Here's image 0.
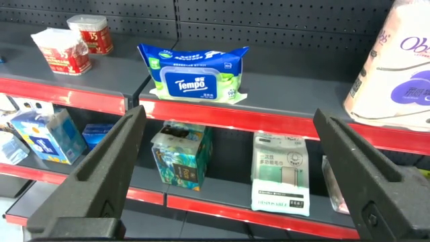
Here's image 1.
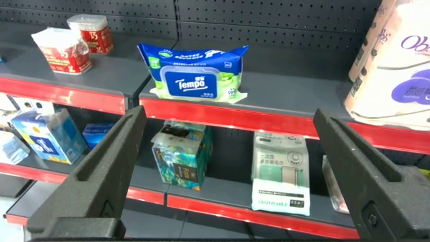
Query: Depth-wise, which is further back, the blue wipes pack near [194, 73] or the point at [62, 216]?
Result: The blue wipes pack near [194, 73].
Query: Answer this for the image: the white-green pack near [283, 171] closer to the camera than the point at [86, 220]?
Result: No.
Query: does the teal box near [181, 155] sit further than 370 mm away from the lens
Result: Yes.
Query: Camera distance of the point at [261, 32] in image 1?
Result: 600 mm.
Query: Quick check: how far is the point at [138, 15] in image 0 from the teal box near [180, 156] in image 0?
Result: 418 mm.
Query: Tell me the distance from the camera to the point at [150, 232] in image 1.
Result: 995 mm.
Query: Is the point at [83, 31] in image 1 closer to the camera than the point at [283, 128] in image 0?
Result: No.
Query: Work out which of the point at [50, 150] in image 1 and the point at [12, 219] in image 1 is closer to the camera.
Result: The point at [50, 150] in image 1.
